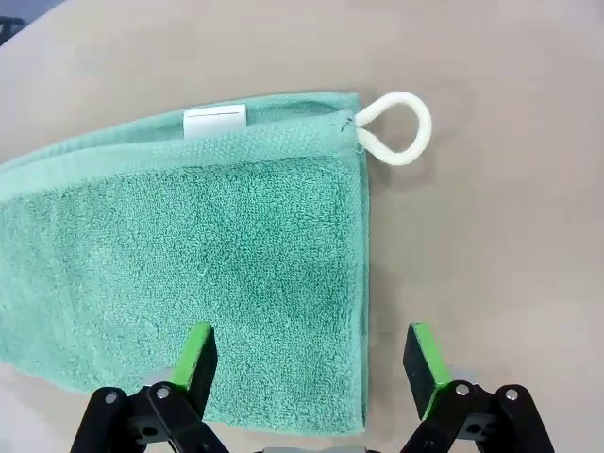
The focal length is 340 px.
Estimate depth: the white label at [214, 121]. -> Somewhere near 152 mm.
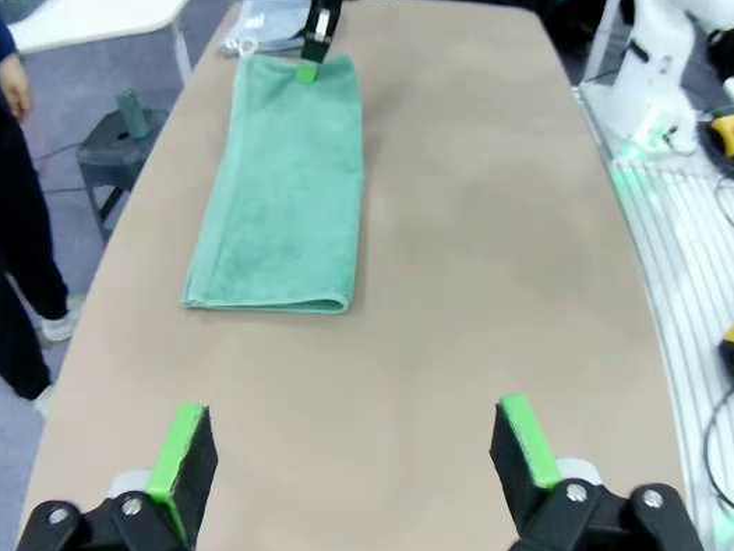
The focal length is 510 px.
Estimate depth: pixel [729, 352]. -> Somewhere near 581 mm.
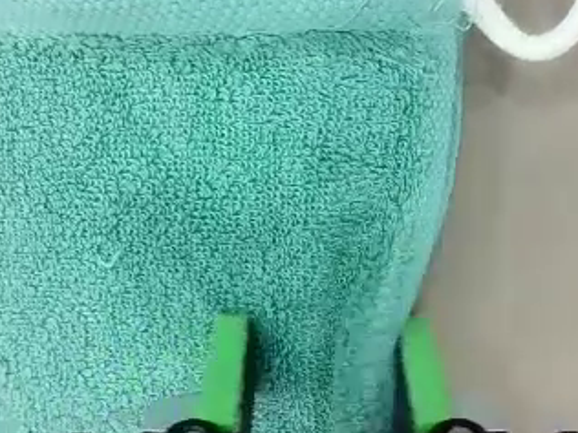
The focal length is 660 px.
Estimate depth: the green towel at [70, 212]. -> Somewhere near 142 mm.
